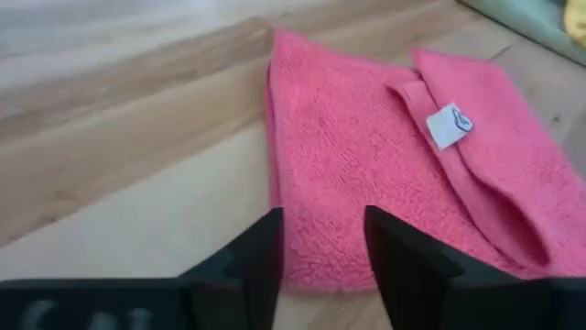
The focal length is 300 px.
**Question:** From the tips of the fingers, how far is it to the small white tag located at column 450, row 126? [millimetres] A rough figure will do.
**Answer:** 120 mm

